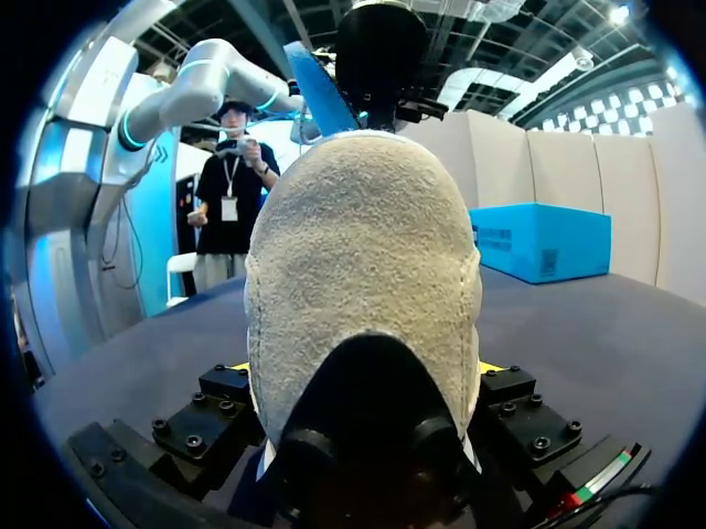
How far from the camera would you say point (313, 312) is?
60 mm

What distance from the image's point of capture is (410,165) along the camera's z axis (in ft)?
0.215

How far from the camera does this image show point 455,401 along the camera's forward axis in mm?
60

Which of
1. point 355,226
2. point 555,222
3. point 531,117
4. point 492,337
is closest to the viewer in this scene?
point 355,226

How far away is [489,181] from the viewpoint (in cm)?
162.4

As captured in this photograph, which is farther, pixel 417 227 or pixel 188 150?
pixel 188 150

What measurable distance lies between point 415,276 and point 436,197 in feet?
0.085

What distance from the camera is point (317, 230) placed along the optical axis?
64 mm

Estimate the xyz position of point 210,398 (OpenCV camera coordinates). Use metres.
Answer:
(-0.061, 0.049, 0.064)

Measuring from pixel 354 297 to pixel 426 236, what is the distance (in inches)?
1.07

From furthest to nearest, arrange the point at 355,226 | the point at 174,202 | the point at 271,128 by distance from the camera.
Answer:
1. the point at 174,202
2. the point at 271,128
3. the point at 355,226

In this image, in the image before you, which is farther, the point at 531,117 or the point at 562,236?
the point at 531,117

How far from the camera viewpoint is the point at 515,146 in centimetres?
163.4

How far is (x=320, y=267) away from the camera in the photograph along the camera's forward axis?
62 mm

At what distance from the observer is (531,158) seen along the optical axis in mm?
1702

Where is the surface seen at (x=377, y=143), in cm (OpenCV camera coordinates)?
(0.3, -4.0, 6.5)

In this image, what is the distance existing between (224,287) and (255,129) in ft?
5.596

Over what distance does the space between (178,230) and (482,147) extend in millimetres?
3221

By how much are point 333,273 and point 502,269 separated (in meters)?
0.474

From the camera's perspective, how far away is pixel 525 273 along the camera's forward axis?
0.352 m

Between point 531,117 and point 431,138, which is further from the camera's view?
point 531,117

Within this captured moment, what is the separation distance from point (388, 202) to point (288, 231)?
3.1cm

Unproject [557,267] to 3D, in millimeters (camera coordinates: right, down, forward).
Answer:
(349, -7, 324)
